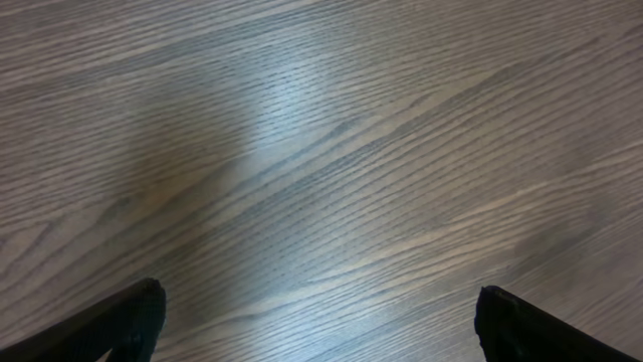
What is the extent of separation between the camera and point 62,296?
0.796ft

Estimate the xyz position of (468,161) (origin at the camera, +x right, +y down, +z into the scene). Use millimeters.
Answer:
(136, -19, 304)

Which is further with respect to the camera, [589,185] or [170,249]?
[589,185]

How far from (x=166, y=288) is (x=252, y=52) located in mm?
197

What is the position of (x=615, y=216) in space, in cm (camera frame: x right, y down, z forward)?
(32.3, 3.8, 35.7)

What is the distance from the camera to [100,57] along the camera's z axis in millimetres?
226

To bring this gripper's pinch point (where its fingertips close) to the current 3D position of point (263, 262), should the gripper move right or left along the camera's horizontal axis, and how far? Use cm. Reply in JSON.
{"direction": "left", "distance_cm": 4.9}

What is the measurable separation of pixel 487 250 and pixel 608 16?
256 mm

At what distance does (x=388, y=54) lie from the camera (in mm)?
272

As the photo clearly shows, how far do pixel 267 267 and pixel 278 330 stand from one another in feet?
0.195

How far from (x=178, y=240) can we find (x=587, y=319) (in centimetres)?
44.7

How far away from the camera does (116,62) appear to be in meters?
0.228

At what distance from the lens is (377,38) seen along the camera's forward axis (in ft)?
0.878

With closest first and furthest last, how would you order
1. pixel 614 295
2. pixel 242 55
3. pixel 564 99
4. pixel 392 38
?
pixel 242 55, pixel 392 38, pixel 564 99, pixel 614 295

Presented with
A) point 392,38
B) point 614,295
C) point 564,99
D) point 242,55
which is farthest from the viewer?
point 614,295

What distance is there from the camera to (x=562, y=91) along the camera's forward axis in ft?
1.038

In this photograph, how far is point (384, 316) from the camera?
0.309 meters

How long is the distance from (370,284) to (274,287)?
0.286 feet

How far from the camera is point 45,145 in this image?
0.741 feet

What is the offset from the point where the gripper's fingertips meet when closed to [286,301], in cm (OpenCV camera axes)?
(-3.1, 7.0, 18.9)

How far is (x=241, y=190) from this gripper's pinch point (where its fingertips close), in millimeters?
180

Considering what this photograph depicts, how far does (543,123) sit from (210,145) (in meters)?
0.311

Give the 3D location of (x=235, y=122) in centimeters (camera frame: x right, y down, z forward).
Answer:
(-6.8, -4.6, 25.2)

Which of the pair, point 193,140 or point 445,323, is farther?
point 445,323

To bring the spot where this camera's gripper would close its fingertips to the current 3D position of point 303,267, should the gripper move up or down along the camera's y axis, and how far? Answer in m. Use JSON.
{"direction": "down", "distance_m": 0.041}

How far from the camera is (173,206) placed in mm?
251

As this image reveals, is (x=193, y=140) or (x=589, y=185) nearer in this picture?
(x=193, y=140)
